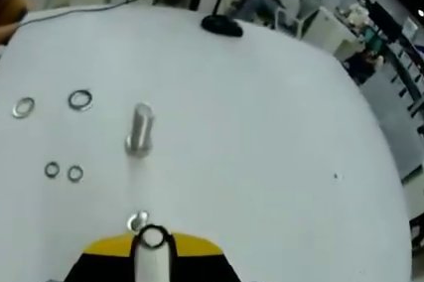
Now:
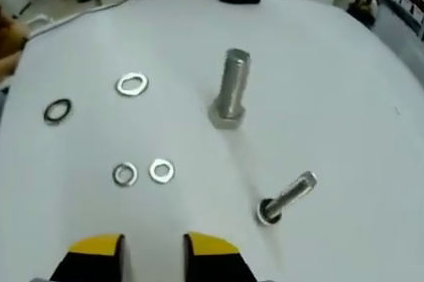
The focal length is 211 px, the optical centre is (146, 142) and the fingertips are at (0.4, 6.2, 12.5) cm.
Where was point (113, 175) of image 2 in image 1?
[46, 168]
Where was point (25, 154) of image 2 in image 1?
out of view
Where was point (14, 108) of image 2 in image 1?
out of view
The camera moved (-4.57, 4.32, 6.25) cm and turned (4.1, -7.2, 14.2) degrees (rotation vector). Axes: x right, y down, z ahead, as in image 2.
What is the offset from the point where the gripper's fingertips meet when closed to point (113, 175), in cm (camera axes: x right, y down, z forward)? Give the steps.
Same point in image 1: (46, 168)
Lens distortion: too large to triangulate
Depth by eye ≈ 16.0 cm
Right of the camera = (x - centre x) * depth / focal length = (113 - 146) * 16.0 / 211 = -2.5 cm
Down from the camera = (y - centre y) * depth / focal length = (175 - 142) * 16.0 / 211 = 2.5 cm
Offset = (right, down, depth) - fingertips = (-2.5, 2.5, 16.0) - (0.4, 6.2, 12.5) = (-2.9, -3.7, 3.5) cm
Between the fingers? no
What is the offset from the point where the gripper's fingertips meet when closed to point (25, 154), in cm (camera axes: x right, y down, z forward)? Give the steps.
Same point in image 1: out of view, so can't triangulate
Depth by eye ≈ 18.2 cm
Right of the camera ≈ -11.8 cm
Down from the camera ≈ 1.2 cm
Offset = (right, down, depth) - fingertips = (-11.8, 1.2, 18.2) - (0.4, 6.2, 12.5) = (-12.2, -5.0, 5.7) cm
Between the fingers? no
